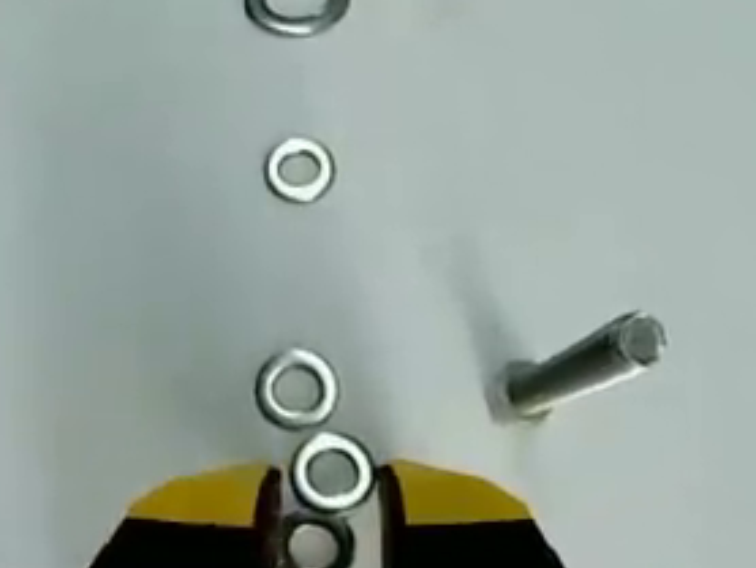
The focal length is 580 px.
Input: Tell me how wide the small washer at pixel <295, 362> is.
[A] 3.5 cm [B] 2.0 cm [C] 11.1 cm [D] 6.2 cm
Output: B
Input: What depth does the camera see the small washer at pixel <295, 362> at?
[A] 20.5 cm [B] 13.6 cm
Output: B
